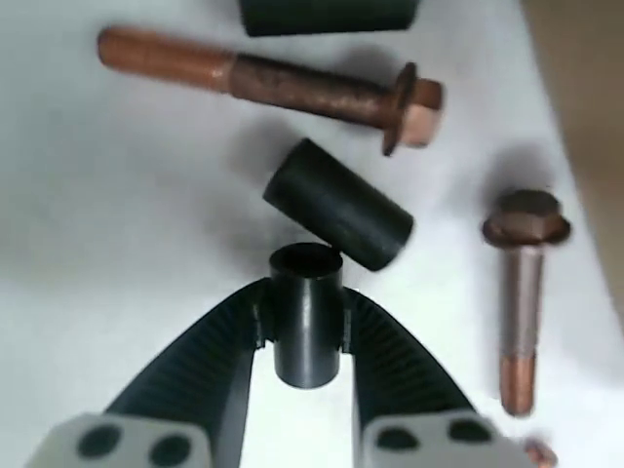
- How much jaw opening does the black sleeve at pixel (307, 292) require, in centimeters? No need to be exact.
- Around 2 centimeters across.
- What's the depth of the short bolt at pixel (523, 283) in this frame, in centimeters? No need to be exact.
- It's 11 centimeters away.
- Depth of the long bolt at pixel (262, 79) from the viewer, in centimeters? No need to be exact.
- Maybe 10 centimeters.
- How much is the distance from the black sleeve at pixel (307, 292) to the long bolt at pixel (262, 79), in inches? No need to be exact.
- About 2 inches apart.
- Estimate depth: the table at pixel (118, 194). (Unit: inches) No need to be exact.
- The camera is 5 inches from the table at pixel (118, 194).
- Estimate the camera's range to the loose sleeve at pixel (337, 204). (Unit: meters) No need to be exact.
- 0.10 meters from the camera.
